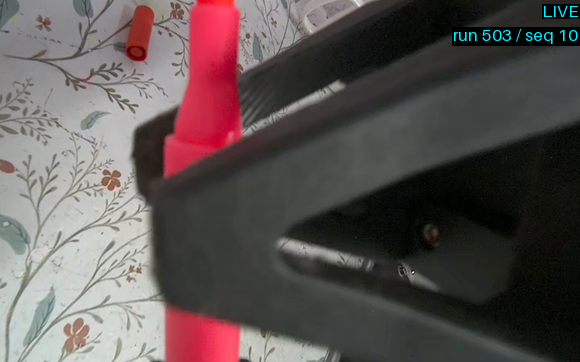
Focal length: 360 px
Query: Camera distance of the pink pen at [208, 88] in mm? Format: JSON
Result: {"value_mm": 58}
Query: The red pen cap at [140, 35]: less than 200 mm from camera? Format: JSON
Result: {"value": false}
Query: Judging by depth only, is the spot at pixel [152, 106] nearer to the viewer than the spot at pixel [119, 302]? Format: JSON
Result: {"value": false}
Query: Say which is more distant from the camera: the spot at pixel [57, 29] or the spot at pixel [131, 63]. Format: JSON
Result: {"value": "spot at pixel [131, 63]"}
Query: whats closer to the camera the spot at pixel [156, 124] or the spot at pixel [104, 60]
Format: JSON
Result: {"value": "spot at pixel [156, 124]"}
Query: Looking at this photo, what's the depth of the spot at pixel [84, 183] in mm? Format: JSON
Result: {"value_mm": 200}
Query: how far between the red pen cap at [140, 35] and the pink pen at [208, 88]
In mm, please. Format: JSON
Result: {"value_mm": 227}
